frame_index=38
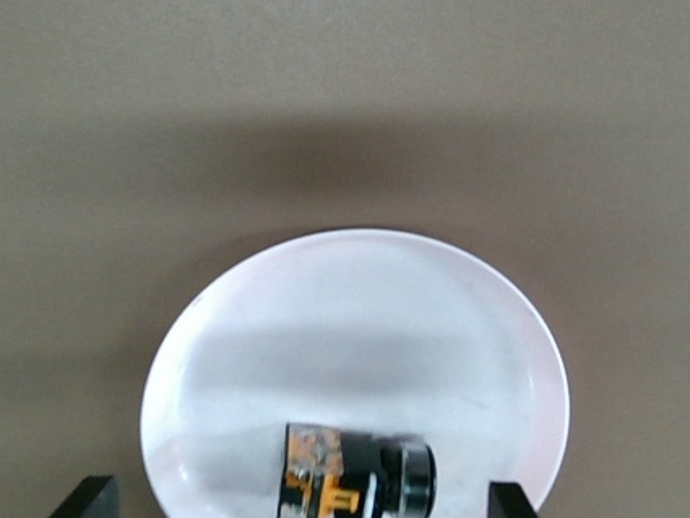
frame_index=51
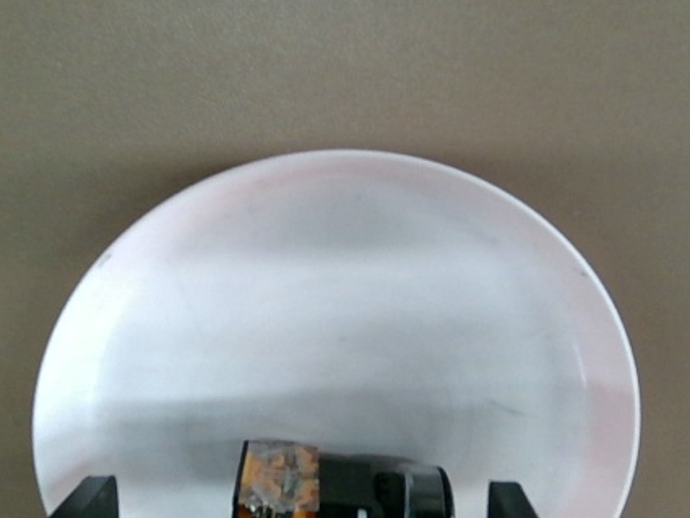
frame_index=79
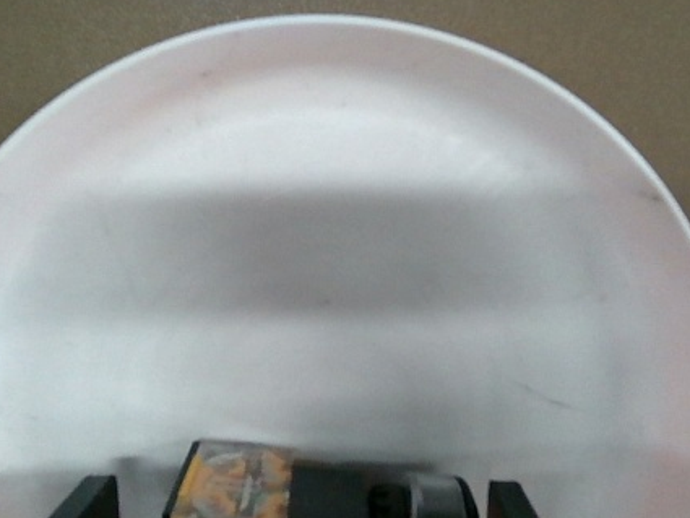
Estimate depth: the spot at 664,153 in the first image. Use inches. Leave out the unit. 10.4
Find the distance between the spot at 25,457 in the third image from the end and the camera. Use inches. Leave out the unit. 11.2
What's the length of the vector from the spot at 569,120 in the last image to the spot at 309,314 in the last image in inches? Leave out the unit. 2.8
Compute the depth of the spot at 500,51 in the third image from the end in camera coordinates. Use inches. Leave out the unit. 9.7
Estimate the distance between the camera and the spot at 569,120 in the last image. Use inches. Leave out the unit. 5.1
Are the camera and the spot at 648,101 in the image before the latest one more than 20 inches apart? No.
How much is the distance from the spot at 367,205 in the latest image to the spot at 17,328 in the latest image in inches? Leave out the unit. 3.4
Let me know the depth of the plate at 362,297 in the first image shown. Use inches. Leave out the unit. 10.6
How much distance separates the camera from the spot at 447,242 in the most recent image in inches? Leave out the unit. 5.8
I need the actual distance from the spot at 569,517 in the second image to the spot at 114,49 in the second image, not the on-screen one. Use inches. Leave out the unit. 8.2
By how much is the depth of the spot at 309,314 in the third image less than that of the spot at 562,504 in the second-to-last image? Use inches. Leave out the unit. 2.4
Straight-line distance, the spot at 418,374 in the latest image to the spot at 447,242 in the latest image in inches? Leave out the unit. 1.3
